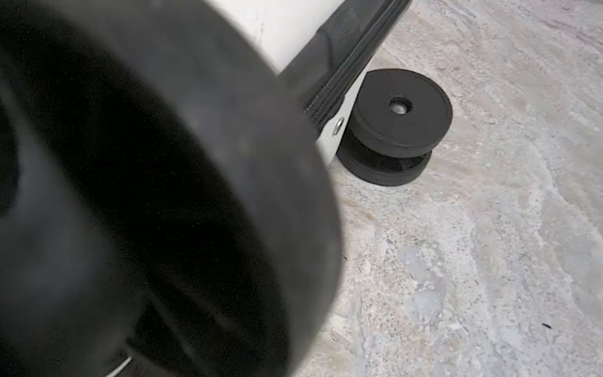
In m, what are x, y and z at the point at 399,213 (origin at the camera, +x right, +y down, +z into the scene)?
(0.054, 0.014, 0.297)

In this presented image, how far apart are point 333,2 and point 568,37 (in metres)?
0.41

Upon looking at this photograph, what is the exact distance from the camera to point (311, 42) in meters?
0.14

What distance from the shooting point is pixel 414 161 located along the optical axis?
313 mm

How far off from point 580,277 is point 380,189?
107 mm

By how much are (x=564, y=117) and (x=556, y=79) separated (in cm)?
5.1

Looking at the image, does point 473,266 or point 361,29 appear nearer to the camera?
point 361,29

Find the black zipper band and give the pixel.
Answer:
(370,28)

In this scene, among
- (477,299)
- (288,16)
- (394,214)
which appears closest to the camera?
(288,16)

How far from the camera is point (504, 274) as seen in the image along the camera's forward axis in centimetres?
28.4

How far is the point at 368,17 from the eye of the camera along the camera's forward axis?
16.6cm

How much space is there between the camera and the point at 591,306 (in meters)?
0.28

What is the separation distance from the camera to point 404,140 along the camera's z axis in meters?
0.28

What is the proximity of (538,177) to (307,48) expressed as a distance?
254 mm

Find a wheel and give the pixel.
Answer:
[143, 181]

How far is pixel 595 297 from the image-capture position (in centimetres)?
28.7

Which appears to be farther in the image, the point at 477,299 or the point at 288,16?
the point at 477,299

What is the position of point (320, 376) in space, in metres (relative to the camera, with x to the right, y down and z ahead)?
(0.006, 0.081, 0.218)

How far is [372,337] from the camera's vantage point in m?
0.24
